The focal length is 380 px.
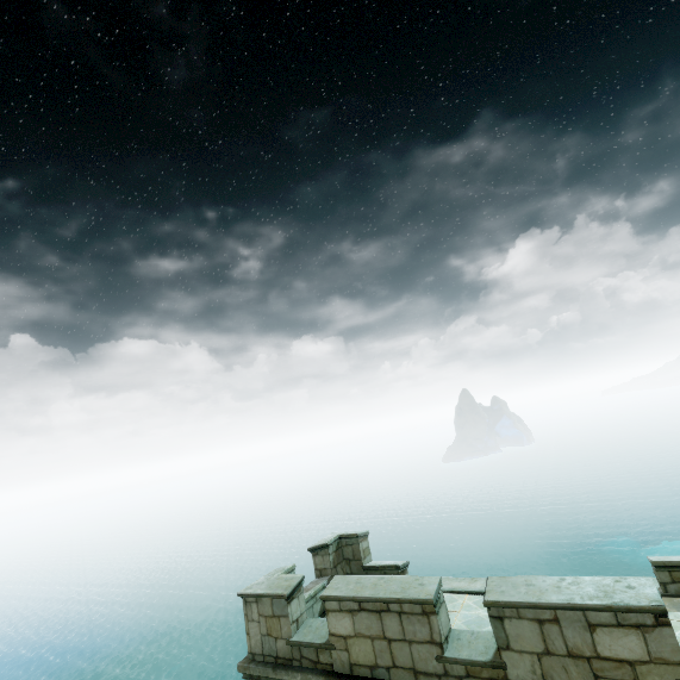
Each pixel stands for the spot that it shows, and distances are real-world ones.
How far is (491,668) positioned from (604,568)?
80.4 metres

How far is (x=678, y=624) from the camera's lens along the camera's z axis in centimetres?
667

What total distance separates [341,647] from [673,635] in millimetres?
4977

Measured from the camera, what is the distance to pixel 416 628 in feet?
21.0

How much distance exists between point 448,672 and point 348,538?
4.90 meters

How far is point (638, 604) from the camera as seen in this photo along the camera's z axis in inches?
202

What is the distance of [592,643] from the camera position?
532cm

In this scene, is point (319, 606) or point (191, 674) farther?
point (191, 674)

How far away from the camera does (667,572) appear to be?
7.62m

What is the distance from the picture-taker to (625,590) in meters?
5.43

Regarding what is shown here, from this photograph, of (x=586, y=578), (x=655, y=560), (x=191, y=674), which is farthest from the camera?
(x=191, y=674)

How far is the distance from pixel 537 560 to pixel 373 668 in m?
94.9

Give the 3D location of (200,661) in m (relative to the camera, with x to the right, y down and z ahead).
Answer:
(-22.09, 51.42, 59.92)

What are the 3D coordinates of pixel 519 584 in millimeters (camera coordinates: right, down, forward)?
(2777, 3897, 6109)

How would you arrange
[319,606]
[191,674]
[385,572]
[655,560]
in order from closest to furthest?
[655,560] < [319,606] < [385,572] < [191,674]

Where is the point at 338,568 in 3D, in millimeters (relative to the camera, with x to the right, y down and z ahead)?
(-73, 6361, 10441)

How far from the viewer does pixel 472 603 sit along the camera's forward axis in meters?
8.69

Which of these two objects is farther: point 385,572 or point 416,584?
point 385,572

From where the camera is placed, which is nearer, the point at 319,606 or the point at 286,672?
the point at 286,672

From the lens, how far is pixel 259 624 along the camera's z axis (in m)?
7.91

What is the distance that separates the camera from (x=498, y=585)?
6.21 m

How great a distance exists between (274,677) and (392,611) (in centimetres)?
295

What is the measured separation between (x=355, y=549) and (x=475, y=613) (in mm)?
3431
